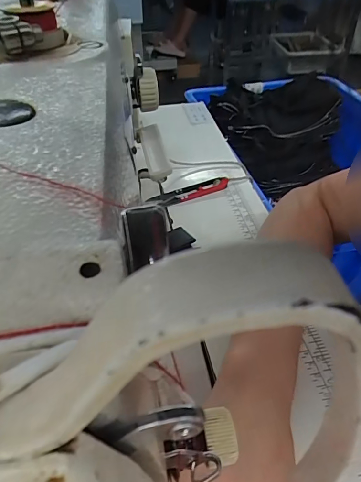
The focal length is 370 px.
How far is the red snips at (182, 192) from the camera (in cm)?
44.9
